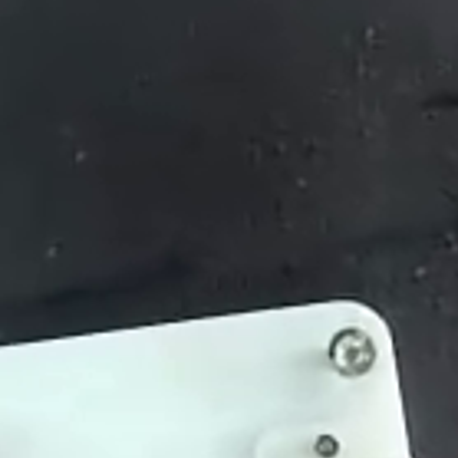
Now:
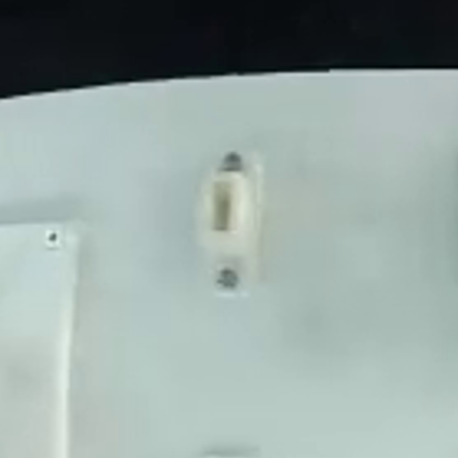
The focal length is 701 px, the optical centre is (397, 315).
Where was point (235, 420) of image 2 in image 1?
out of view
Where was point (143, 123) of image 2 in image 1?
out of view
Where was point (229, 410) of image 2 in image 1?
out of view
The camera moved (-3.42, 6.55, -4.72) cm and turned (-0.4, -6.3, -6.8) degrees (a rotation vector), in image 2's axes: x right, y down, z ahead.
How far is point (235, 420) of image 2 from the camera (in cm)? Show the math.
Match in image 1: out of view, so can't triangulate
Depth ≈ 17.2 cm
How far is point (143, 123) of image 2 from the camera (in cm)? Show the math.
Match in image 1: out of view, so can't triangulate
Depth ≈ 18.6 cm
